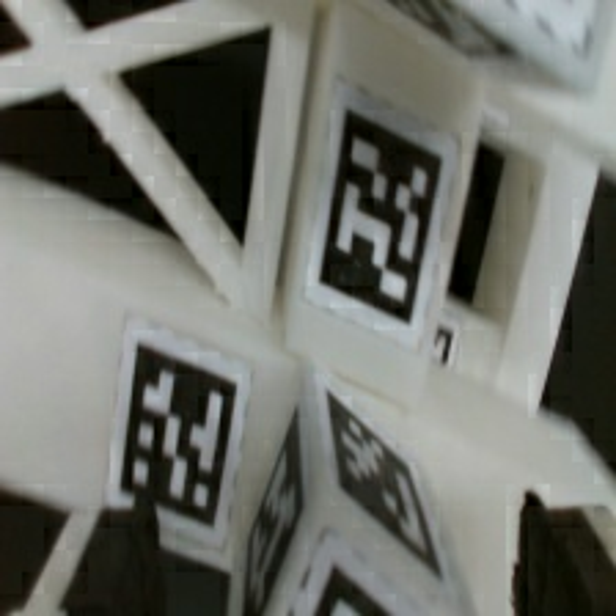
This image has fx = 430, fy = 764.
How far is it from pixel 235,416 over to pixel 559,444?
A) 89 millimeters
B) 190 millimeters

A) 89 millimeters

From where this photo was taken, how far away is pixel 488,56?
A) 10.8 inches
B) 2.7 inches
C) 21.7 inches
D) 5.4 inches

B) 2.7 inches

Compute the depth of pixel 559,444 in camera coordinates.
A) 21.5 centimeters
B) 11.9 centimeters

B) 11.9 centimeters

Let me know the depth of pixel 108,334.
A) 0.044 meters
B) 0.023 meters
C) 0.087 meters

C) 0.087 meters

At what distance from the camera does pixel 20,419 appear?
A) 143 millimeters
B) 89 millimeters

B) 89 millimeters

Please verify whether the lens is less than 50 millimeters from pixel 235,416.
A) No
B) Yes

A) No

